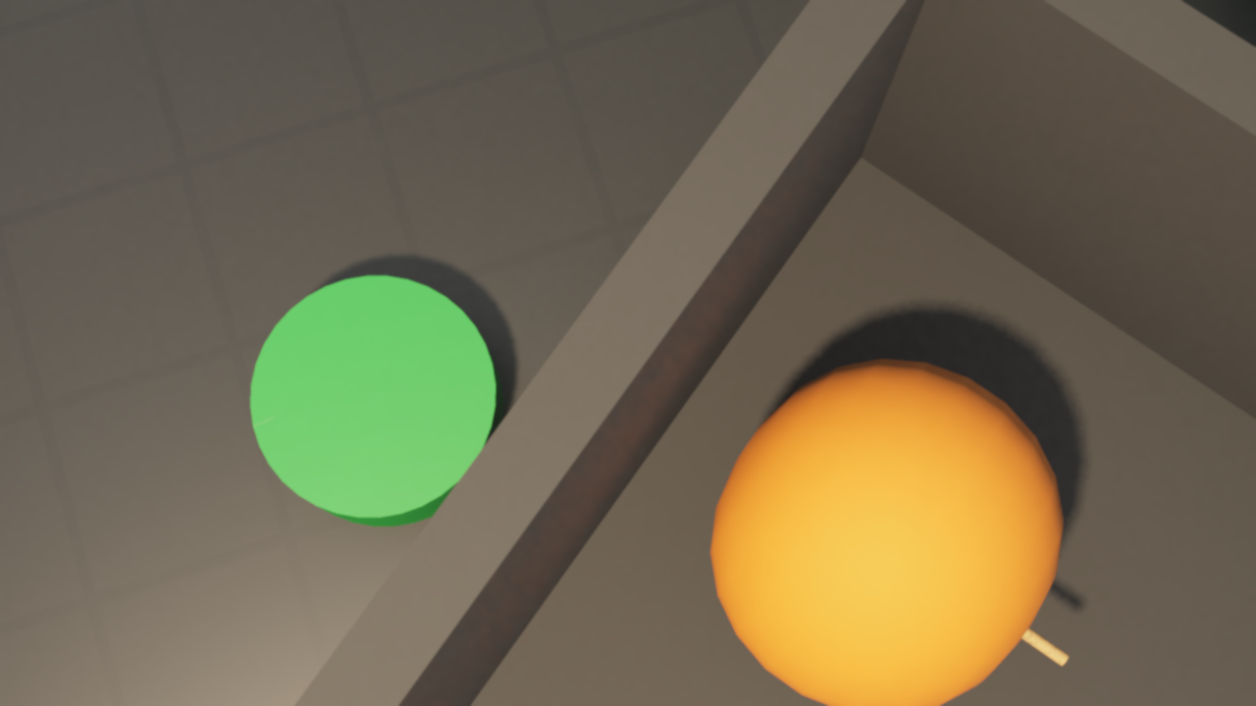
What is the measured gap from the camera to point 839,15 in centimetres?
27.8

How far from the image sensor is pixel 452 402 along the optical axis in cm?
36.6

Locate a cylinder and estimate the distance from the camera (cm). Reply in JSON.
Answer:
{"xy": [375, 399], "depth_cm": 36.6}

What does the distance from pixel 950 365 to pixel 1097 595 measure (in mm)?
60

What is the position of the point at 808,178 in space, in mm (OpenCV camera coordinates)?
(34, -33, 316)

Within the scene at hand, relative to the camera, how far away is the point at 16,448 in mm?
386

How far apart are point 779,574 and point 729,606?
0.021 meters

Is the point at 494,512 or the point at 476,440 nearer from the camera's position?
the point at 494,512

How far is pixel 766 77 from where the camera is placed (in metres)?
0.276

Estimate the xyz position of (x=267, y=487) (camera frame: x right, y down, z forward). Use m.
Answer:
(-0.082, 0.031, 0.384)

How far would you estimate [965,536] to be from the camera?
12.12 inches

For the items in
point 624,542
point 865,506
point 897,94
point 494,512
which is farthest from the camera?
point 624,542

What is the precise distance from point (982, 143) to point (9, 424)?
0.742 ft

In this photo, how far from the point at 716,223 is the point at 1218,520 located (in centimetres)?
16.9

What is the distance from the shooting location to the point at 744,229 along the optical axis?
0.275m

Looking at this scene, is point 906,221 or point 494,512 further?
point 906,221

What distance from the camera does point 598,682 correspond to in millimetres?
372

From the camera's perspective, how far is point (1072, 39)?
0.283 m
